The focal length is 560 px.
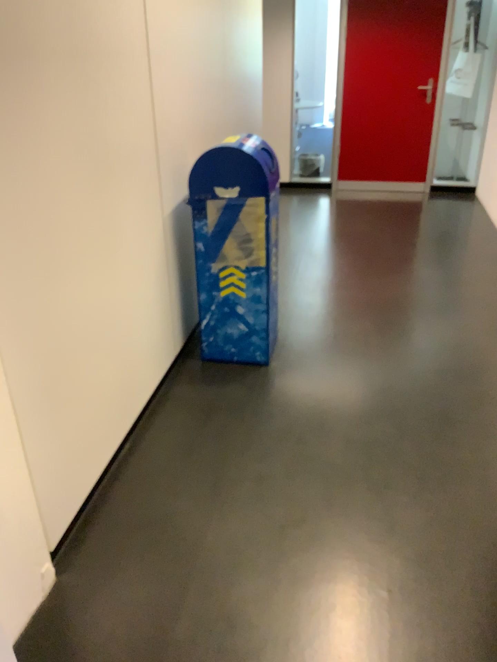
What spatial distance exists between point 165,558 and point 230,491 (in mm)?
362

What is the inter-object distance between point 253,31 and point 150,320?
2.70 meters

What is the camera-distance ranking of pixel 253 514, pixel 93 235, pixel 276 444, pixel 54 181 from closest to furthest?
pixel 54 181
pixel 93 235
pixel 253 514
pixel 276 444

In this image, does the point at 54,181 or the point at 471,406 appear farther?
the point at 471,406

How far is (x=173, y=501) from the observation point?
2.02 metres

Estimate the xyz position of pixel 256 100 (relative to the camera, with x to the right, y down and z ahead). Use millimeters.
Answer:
(67, -1713, 4285)

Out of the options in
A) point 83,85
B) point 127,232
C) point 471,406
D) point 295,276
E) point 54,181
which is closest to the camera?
point 54,181

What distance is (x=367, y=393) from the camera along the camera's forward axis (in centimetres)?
264

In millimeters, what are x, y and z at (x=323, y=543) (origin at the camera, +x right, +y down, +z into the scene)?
(252, 728, 1851)

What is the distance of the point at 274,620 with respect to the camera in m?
1.60

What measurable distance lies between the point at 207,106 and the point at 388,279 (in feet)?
5.68

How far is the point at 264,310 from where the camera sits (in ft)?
9.05

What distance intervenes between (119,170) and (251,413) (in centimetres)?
119

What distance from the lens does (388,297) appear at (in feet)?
11.9

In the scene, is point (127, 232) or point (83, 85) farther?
point (127, 232)

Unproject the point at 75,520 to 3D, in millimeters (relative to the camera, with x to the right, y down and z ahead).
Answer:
(-579, 659, 1875)

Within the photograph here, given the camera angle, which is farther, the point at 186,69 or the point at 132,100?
the point at 186,69

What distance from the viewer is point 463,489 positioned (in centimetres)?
207

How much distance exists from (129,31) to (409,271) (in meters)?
2.65

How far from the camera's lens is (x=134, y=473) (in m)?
2.16

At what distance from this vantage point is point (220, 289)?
2.74 meters

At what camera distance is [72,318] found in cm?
174

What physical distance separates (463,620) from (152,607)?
0.90 m
